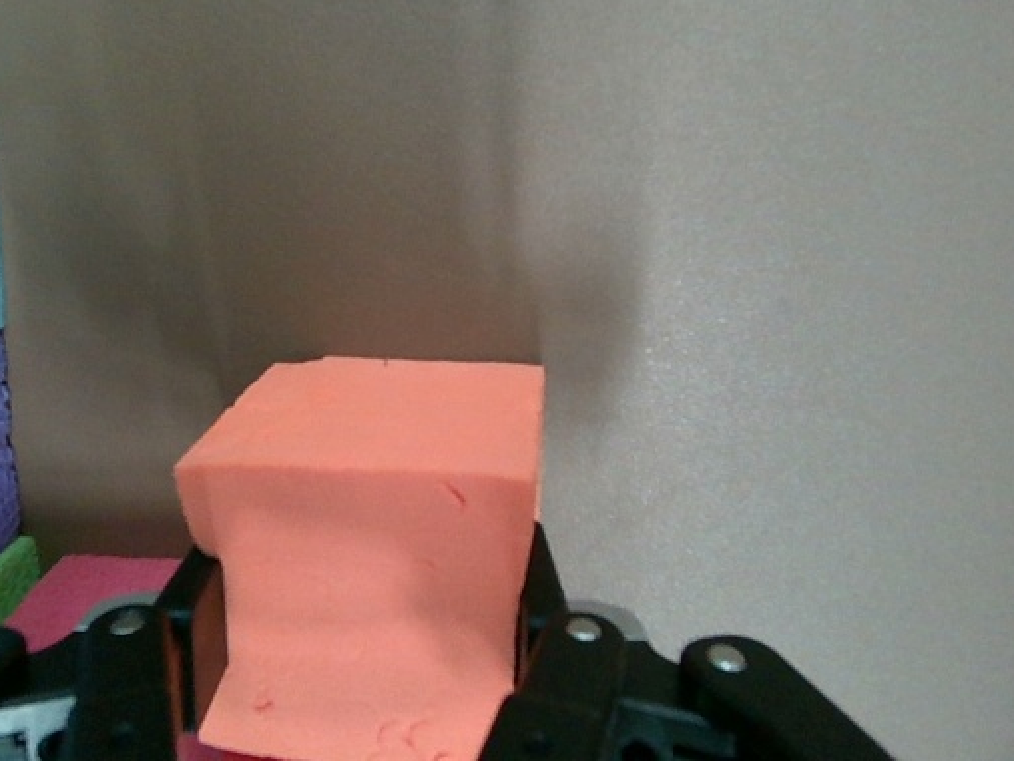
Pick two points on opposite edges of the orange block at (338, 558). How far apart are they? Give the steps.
True size ≈ 5.4 cm
Edge pixels: (214, 554), (525, 566)
Apparent size = √((525 - 214)² + (566 - 554)²) = 311 px
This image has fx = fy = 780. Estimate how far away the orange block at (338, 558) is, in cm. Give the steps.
Depth = focal length × true size / apparent size = 780 × 5.4 / 311 = 13.5 cm
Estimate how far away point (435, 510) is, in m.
0.126
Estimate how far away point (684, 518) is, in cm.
18.1
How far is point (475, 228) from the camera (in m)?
0.171
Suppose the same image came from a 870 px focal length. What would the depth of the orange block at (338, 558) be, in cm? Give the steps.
Depth = focal length × true size / apparent size = 870 × 5.4 / 311 = 15.1 cm
